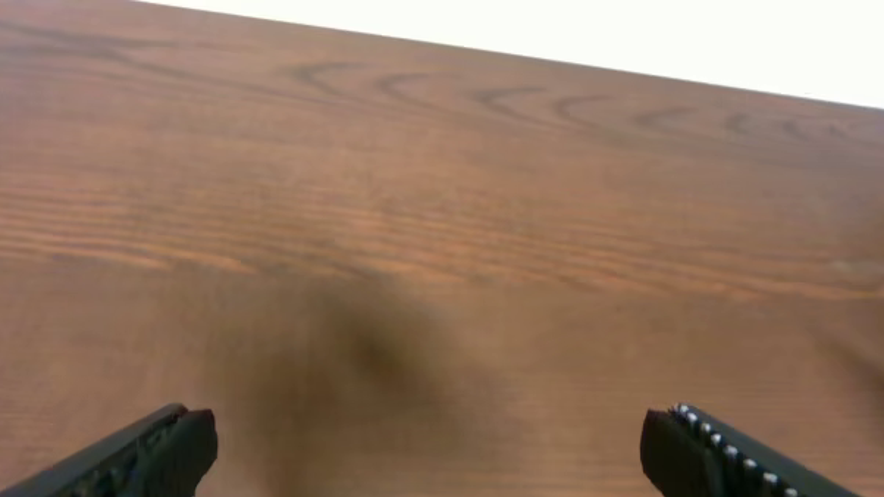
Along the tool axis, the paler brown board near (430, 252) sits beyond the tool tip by 29 centimetres.
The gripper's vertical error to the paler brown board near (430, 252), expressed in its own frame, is 9 centimetres down.
